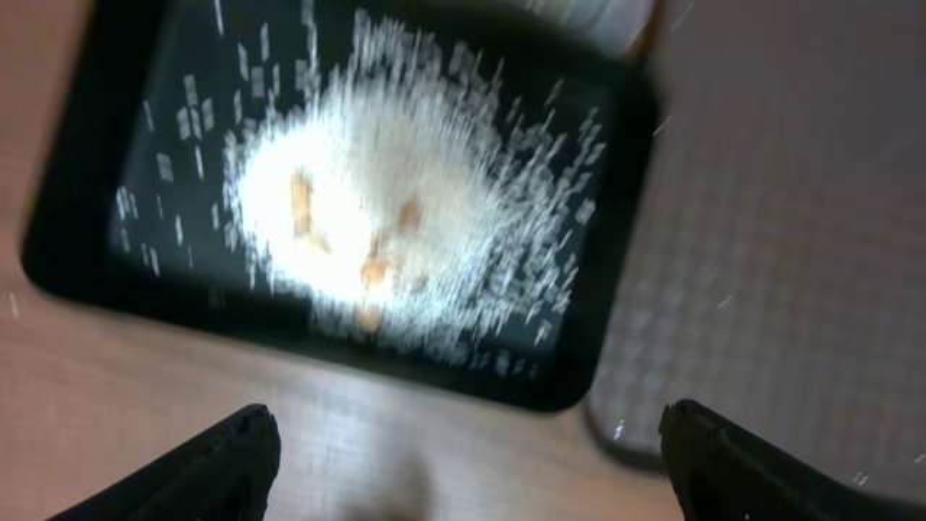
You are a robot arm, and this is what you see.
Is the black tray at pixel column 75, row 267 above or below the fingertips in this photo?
above

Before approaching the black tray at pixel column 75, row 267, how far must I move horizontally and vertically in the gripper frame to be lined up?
left by 19.2 cm / down by 3.1 cm

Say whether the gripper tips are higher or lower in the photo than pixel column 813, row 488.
higher

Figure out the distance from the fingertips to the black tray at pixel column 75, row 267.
23.5 cm

